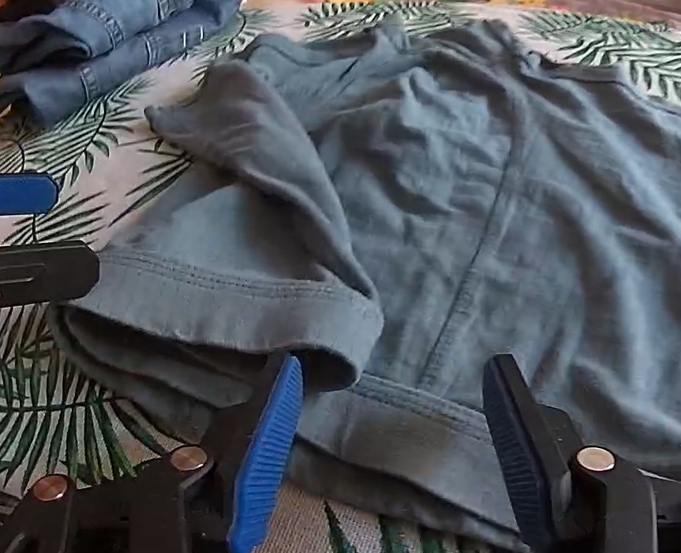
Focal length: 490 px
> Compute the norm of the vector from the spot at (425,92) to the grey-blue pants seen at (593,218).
11.2 centimetres
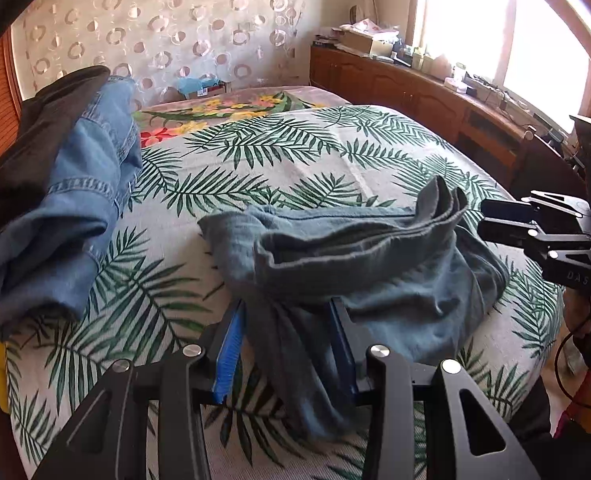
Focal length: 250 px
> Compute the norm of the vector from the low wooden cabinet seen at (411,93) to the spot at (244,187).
147.1 centimetres
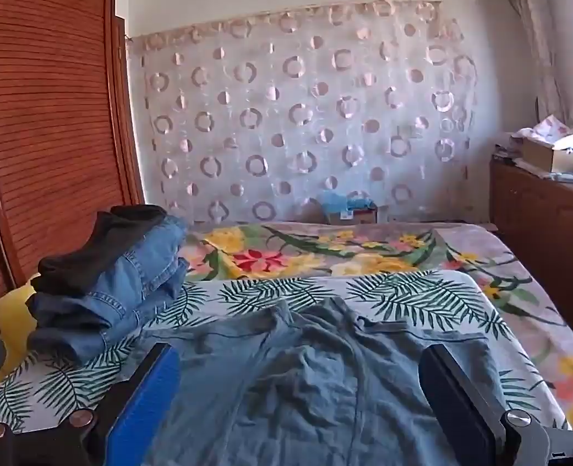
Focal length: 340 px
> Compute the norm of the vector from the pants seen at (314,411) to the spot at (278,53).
218.9 centimetres
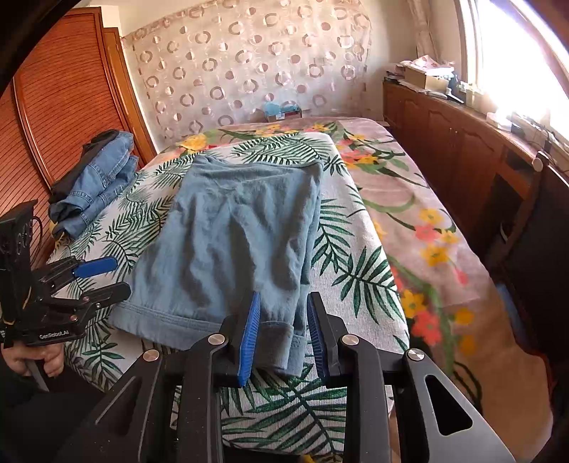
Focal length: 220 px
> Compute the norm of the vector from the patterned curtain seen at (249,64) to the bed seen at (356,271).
212.7 centimetres
